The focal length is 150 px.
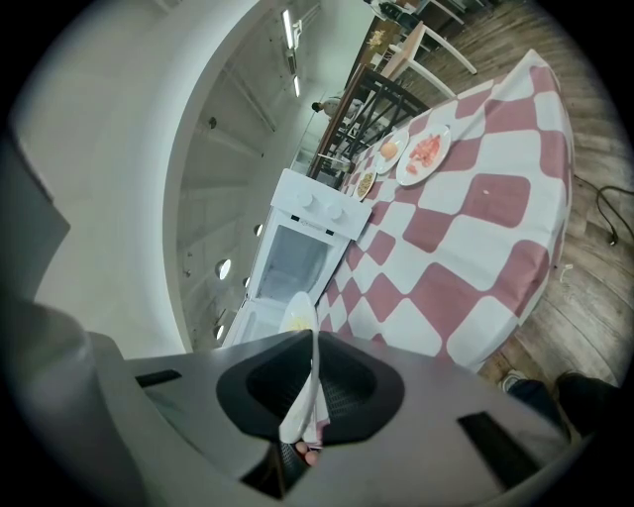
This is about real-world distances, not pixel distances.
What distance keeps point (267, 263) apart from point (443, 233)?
1.559 feet

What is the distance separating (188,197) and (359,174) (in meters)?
3.406

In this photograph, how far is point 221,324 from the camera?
465.5 cm

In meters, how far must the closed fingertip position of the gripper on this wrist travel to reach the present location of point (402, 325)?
0.157

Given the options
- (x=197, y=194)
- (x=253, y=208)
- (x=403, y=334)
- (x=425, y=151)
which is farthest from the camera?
(x=253, y=208)

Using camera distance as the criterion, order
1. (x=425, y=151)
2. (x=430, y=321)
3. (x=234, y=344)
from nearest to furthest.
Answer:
1. (x=430, y=321)
2. (x=425, y=151)
3. (x=234, y=344)

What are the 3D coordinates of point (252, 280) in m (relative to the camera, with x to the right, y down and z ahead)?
(-0.205, 0.086, 0.457)

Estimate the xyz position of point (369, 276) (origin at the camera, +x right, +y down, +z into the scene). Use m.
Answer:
(0.115, 0.049, 0.308)

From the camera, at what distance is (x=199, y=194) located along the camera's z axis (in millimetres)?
2670

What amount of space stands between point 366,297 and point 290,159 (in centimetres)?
558.9

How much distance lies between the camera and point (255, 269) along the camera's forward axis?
44.2 cm

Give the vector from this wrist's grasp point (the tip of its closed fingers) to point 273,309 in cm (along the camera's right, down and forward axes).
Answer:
(-13.7, 13.9, 38.2)

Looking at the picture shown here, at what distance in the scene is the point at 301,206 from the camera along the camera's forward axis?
34.5 cm

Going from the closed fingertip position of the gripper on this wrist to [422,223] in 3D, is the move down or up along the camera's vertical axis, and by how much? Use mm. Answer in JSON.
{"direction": "up", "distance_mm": 103}

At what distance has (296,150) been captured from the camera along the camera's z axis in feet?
14.891

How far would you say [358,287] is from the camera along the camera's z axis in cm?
33.3

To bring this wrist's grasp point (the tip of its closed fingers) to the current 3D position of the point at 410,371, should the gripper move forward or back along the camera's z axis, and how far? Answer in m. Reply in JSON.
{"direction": "back", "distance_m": 0.059}

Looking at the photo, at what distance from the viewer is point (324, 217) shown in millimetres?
359

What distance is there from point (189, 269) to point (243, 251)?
2.359 m

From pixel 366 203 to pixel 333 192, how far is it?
15.6 centimetres

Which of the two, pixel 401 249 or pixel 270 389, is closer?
pixel 270 389

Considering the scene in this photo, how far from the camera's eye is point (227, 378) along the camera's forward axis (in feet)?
0.139

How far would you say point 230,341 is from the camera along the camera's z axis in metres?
0.325

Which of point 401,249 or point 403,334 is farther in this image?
point 401,249

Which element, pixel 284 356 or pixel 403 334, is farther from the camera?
pixel 403 334

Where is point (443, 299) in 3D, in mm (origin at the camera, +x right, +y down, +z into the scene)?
(150, 53, 139)

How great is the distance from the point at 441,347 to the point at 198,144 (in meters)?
3.759
